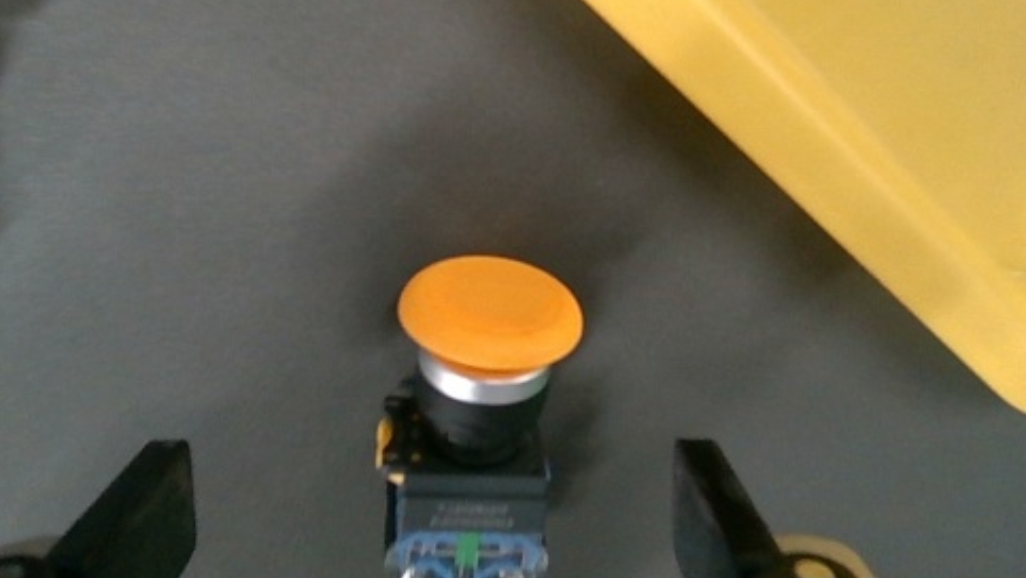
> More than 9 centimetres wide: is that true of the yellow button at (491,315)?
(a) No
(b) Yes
(a) No
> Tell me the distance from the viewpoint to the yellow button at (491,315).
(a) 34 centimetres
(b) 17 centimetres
(b) 17 centimetres
